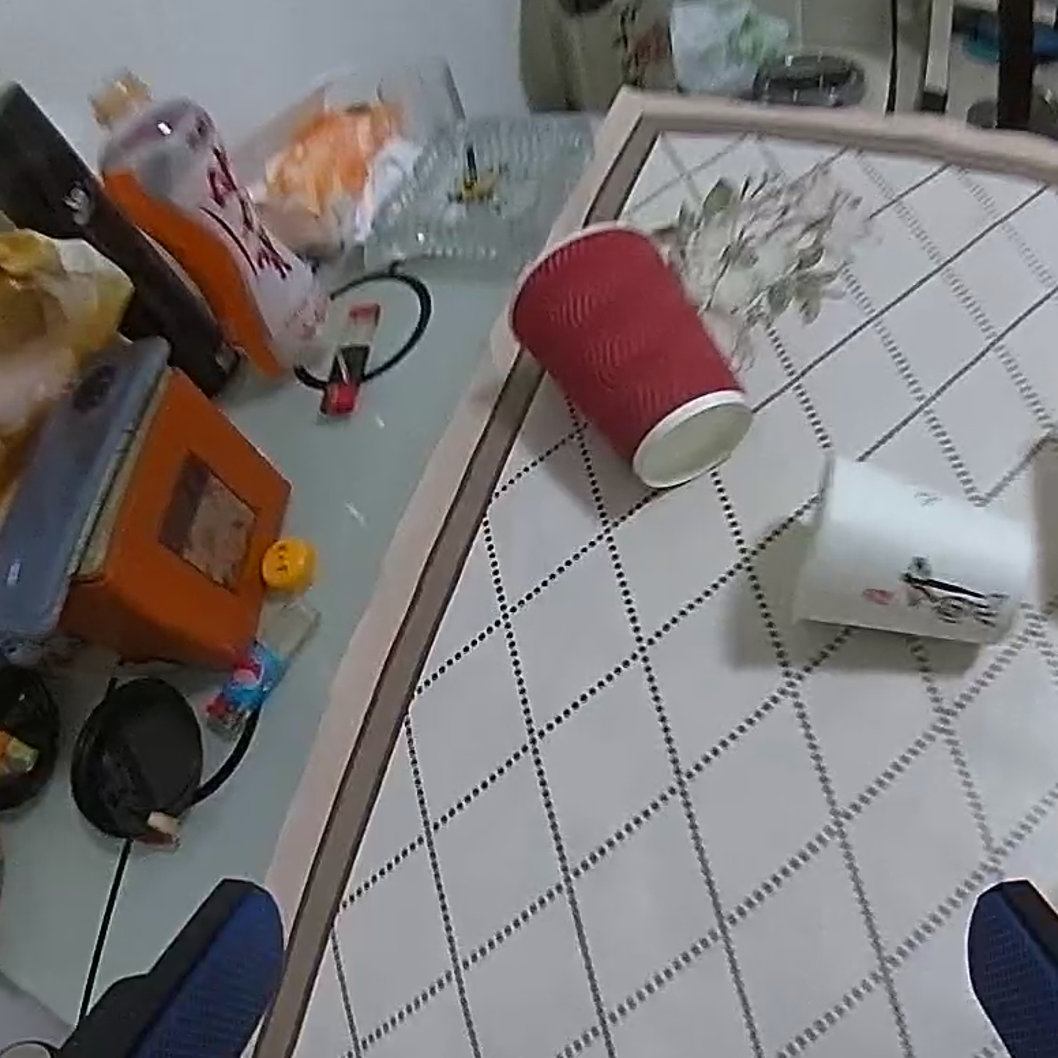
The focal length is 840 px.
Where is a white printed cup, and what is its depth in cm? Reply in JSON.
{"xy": [915, 566], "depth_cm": 30.9}
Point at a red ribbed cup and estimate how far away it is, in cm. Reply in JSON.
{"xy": [625, 352], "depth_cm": 36.5}
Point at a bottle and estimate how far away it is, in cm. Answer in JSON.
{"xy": [220, 222], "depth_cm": 38.2}
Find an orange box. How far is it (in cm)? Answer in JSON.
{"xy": [179, 536], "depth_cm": 36.6}
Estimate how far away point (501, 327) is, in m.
0.472
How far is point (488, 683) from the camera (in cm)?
39.1
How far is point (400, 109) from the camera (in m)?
0.529
